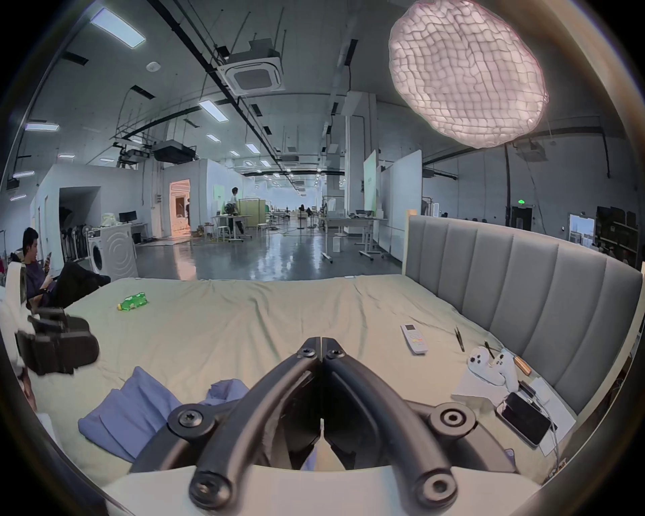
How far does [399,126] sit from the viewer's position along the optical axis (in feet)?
19.454

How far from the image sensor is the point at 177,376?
1.037ft

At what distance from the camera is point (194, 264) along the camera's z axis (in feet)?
10.085

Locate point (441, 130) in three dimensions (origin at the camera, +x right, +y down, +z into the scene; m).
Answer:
(0.690, -0.742, 0.798)

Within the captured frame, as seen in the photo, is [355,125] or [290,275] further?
[355,125]

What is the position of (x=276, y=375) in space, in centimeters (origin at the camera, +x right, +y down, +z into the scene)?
(-2.0, 5.1, 7.1)

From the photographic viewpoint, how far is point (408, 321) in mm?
601

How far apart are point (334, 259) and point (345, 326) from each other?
2821 millimetres

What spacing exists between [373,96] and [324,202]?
442.8cm

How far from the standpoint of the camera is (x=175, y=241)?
5130 millimetres

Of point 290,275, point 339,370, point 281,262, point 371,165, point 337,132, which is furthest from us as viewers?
point 337,132

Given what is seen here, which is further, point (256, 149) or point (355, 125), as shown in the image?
point (256, 149)

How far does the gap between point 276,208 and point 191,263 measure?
14.954ft

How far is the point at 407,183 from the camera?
8.824ft

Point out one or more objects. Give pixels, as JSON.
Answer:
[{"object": "grey headboard", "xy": [524, 296]}, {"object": "person", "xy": [34, 264]}, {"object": "shirt", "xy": [129, 416]}, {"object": "white game controller", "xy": [497, 366]}, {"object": "phone", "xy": [526, 418]}]

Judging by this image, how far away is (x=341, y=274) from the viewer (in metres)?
2.644

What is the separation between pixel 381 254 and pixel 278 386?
3813 mm

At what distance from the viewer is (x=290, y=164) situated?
7.167 m
